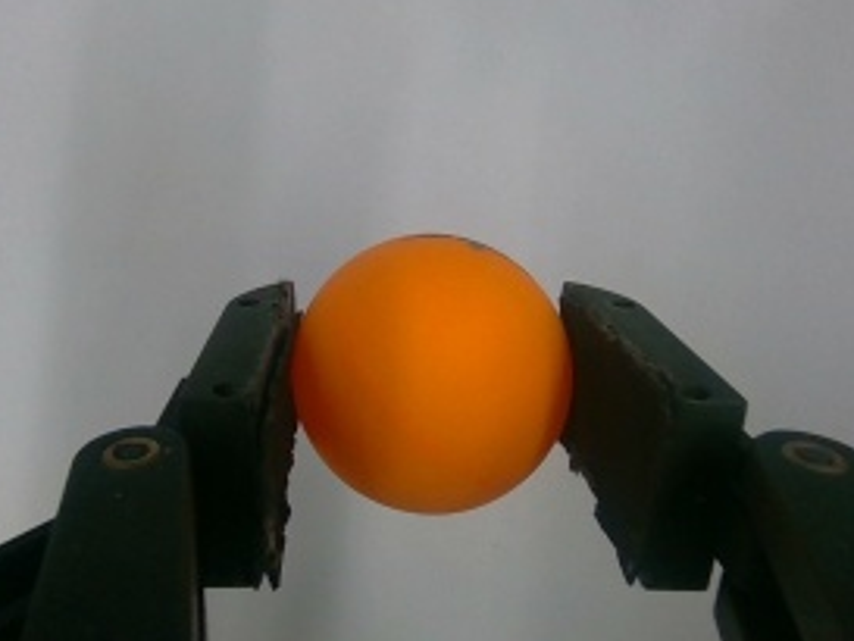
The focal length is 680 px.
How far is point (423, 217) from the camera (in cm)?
23.3
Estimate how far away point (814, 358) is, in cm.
21.6
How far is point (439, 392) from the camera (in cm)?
7.6
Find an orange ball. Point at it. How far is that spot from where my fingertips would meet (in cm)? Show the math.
Where the fingertips would meet: at (427, 339), depth ≈ 11.4 cm
Orange ball: at (430, 364), depth ≈ 7.6 cm
Ahead = object depth − fingertip depth = 7.6 − 11.4 = -3.8 cm
Right of the fingertips ≈ -0.3 cm
Down from the fingertips ≈ 0.0 cm
Straight-line distance = √(ahead² + right² + down²) = √((-3.8)² + (-0.3)² + 0.0²) = 3.8 cm
